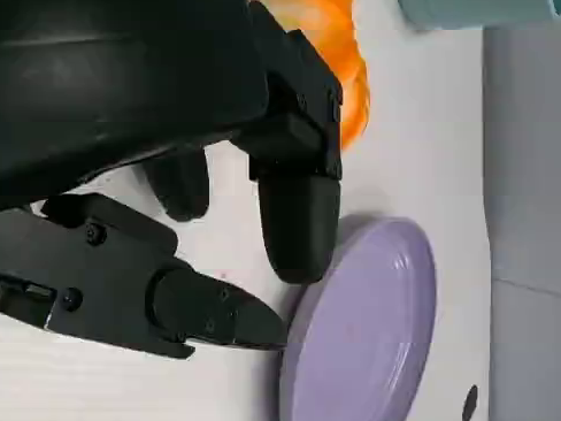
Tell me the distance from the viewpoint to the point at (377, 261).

0.330 meters

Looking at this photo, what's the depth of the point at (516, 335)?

0.577 meters

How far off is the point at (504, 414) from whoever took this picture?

0.647 meters

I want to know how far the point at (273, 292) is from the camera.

0.255 meters

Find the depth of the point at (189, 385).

0.218 meters

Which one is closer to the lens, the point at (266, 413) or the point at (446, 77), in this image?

the point at (266, 413)

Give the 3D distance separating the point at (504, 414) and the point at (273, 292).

0.574 meters

